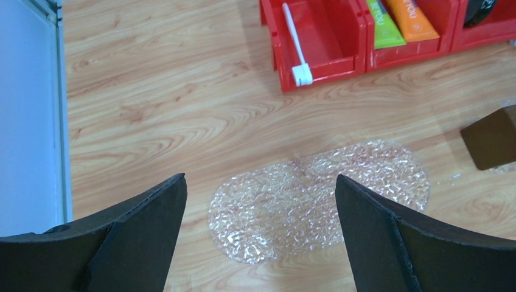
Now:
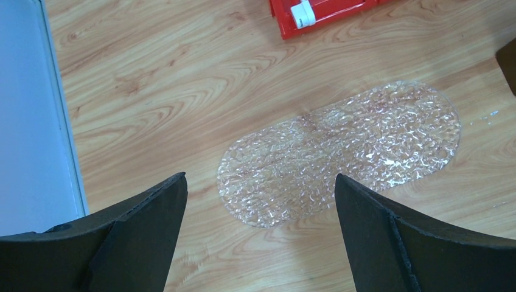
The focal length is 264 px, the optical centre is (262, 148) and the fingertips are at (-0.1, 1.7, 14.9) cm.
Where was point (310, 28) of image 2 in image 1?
[306, 86]
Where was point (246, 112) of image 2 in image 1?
[242, 152]
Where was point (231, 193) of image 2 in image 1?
[221, 227]
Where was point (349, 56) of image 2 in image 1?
[338, 113]
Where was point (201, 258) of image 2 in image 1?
[183, 291]
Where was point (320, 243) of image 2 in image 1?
[301, 283]
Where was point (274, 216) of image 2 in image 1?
[259, 253]
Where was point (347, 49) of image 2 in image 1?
[337, 107]
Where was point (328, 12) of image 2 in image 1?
[323, 74]
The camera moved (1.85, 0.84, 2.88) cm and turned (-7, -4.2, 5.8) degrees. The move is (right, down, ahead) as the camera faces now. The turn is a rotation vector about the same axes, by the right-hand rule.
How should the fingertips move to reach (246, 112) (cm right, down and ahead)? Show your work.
Same point in image 1: (242, 152)
Lens distortion: small
Corrected for the turn = (242, 152) rotated by (7, 4.2, -5.8) degrees = (260, 121)
Disparity in x = 260 − 246 = 14 px
Pixels from centre = 260 − 262 = -2 px
Depth = (focal length × move right − pixels from centre × move ahead) ÷ disparity = (264 × 1.85 − (-2) × 2.88) ÷ 14 = (488.4 − (-5.76)) ÷ 14 = 494.16 ÷ 14 = 35.3 cm
Right of the camera = (x − centre x) × depth ÷ focal length = (246 − 262) × 35.3 ÷ 264 = -2.1 cm
Down from the camera = (y − centre y) × depth ÷ focal length = (112 − 148) × 35.3 ÷ 264 = -4.8 cm
From the fingertips = (right, down, depth) − fingertips = (-2.1, -4.8, 35.3) − (-0.1, 1.7, 14.9) = (-2.0, -6.5, 20.4) cm
Would closing now pinch that exact spot? no
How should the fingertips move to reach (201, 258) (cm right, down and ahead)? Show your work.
Same point in image 1: (183, 291)
Lens distortion: small
Corrected for the turn = (183, 291) rotated by (7, 4.2, -5.8) degrees = (220, 255)
Disparity in x = 220 − 201 = 19 px
Pixels from centre = 220 − 262 = -42 px
Depth = (focal length × move right − pixels from centre × move ahead) ÷ disparity = (264 × 1.85 − (-42) × 2.88) ÷ 19 = (488.4 − (-120.96)) ÷ 19 = 609.36 ÷ 19 = 32.1 cm
Right of the camera ≈ -7.6 cm
Down from the camera ≈ 13.5 cm
From the fingertips = (right, down, depth) − fingertips = (-7.6, 13.5, 32.1) − (-0.1, 1.7, 14.9) = (-7.5, 11.8, 17.2) cm
Would closing now pinch that exact spot? no
